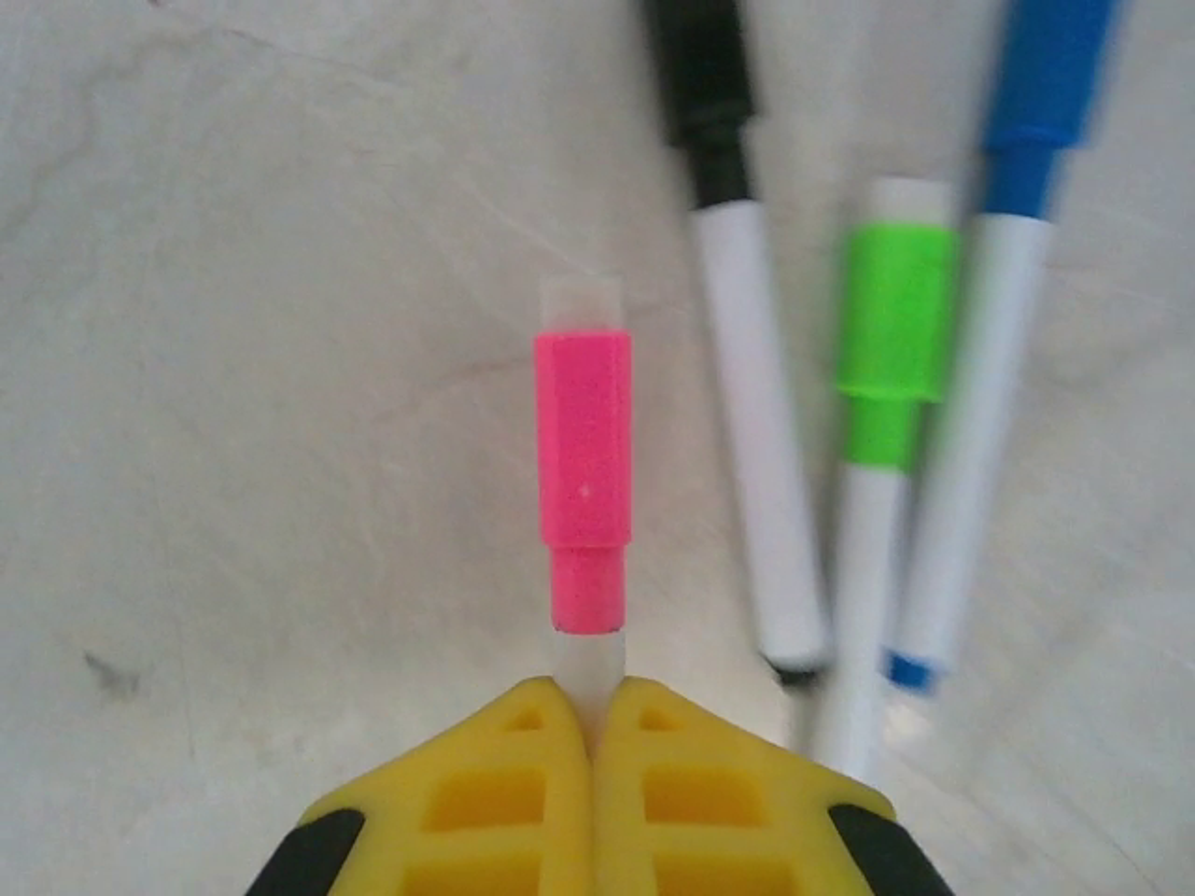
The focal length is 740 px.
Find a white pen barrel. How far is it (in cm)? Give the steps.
Location: (732, 241)
Edge pixels: (727, 204), (799, 671)
Span in pixels = sqrt((799 - 727)**2 + (671 - 204)**2) = 473 px
Physical span ~ 6.9 cm
Depth = focal length * physical span / span in pixels = 740 * 6.9 / 473 = 10.8 cm
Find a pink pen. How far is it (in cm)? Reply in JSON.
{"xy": [583, 346], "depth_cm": 8.0}
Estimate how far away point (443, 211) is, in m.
0.11
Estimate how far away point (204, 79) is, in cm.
10.1
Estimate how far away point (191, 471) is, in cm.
10.7
